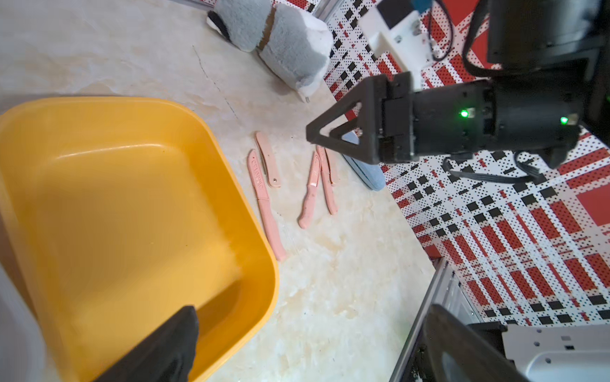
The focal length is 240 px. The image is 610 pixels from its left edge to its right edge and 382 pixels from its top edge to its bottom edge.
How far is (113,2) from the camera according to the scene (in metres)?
0.34

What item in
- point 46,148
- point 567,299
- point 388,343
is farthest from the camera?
point 567,299

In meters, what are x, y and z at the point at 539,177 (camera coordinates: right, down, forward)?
(0.486, -0.027, 0.480)

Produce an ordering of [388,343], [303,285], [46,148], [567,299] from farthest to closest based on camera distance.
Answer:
[567,299] > [388,343] > [303,285] > [46,148]

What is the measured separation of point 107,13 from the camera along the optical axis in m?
0.33

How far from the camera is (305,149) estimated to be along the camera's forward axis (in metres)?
0.47

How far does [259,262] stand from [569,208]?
2.019 ft

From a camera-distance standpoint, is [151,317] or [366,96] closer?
[366,96]

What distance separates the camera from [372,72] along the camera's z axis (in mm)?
642

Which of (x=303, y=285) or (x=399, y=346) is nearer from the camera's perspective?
(x=303, y=285)

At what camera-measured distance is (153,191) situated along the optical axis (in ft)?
0.89

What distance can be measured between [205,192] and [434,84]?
22.09 inches

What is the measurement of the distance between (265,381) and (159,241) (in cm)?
18.1

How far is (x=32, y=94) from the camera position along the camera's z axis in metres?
0.24

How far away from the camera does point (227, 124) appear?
0.38 metres

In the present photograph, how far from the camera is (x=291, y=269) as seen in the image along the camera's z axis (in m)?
0.34

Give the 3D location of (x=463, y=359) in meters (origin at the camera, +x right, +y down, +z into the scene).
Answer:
(0.049, 0.048, 0.073)

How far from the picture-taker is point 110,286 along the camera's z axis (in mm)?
218

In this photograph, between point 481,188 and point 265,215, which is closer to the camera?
point 265,215

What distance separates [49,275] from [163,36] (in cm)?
34.2

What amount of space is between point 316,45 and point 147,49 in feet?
0.91

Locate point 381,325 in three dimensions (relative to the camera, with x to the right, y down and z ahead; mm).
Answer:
(130, 210, 403)

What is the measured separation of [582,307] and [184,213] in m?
0.78
